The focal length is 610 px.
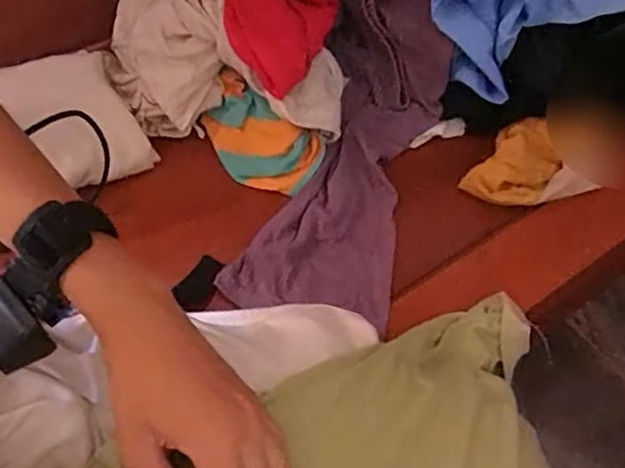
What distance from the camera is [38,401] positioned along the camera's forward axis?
358 mm

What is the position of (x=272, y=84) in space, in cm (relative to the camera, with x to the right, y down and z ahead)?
(-3.9, -14.7, 57.9)

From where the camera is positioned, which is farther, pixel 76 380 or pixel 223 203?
pixel 223 203

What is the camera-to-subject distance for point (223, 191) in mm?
631

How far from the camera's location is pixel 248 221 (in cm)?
60.6

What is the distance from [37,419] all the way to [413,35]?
0.490 m

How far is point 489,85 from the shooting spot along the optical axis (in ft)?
1.998

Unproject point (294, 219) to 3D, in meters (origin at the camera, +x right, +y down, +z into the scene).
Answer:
(-0.017, -0.016, 0.603)

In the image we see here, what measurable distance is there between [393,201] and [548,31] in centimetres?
25.0

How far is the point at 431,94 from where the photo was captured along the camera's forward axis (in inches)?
25.76

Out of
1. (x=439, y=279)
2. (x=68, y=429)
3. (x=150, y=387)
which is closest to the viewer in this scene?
(x=150, y=387)

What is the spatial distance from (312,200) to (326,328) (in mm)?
196

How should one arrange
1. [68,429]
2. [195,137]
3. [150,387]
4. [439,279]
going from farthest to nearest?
[195,137] > [439,279] > [68,429] > [150,387]

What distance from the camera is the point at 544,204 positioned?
2.053ft

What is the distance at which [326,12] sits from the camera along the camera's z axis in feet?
2.073

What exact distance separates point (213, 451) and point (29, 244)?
146 mm

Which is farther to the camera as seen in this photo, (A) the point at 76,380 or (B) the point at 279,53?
(B) the point at 279,53

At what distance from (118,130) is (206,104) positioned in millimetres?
94

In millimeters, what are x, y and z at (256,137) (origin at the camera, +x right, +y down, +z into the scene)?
(-60, -104, 642)

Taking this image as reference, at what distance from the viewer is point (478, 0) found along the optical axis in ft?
1.882

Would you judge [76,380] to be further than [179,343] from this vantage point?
Yes

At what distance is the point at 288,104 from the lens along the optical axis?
0.594 meters

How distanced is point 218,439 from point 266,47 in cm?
40.5
